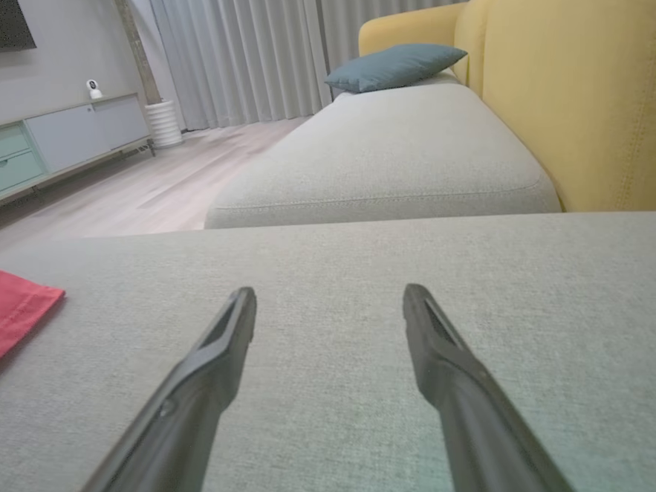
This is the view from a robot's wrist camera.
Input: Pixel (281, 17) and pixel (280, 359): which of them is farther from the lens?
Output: pixel (281, 17)
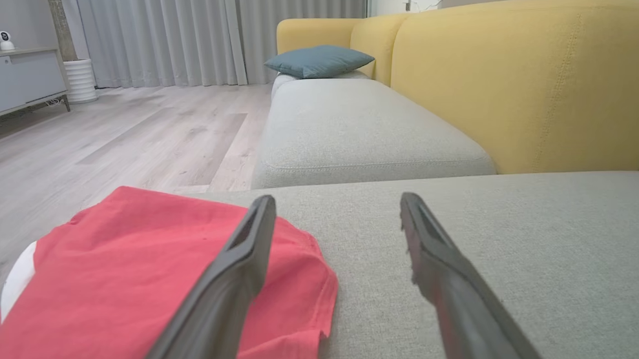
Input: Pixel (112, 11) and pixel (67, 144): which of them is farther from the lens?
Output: pixel (112, 11)
